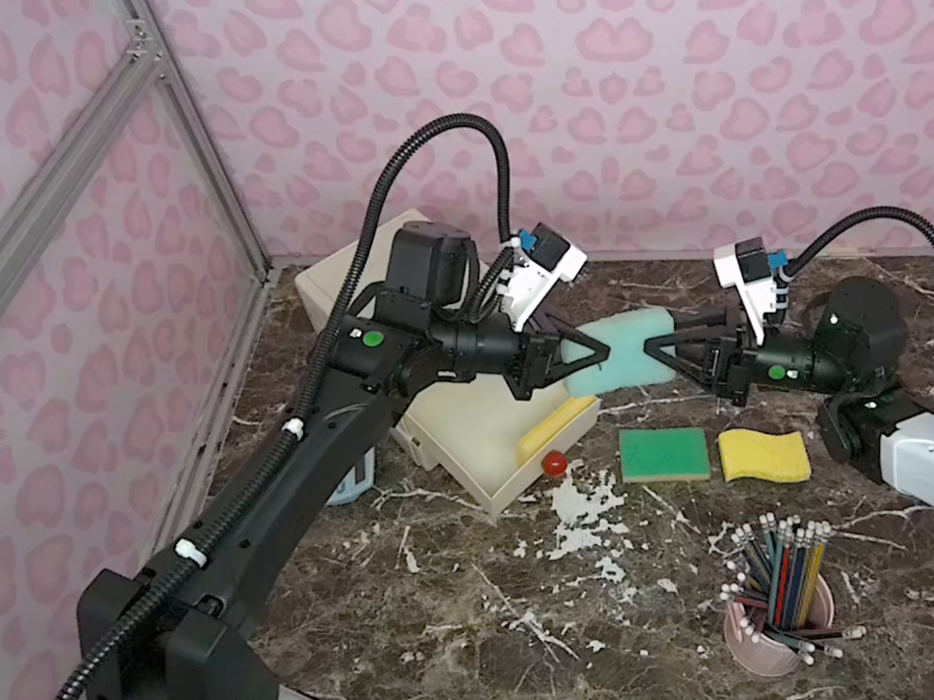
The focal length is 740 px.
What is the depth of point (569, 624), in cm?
85.9
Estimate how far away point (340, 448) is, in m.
0.507
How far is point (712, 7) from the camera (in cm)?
95.0
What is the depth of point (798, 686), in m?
0.813
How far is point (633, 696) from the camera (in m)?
0.811
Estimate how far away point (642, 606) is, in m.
0.871
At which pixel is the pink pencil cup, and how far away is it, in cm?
(755, 656), 82.5 cm
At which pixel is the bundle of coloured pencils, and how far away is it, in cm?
(774, 567), 77.7 cm
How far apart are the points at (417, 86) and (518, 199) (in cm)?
24.3
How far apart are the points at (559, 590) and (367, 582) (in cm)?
23.2
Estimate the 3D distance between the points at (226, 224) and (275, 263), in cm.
12.2
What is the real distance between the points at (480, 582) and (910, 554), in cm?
52.8
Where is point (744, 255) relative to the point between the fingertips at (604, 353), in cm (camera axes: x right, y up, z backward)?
12.2, 9.1, 5.9
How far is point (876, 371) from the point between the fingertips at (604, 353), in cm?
24.6
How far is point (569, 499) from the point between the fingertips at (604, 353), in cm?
31.2
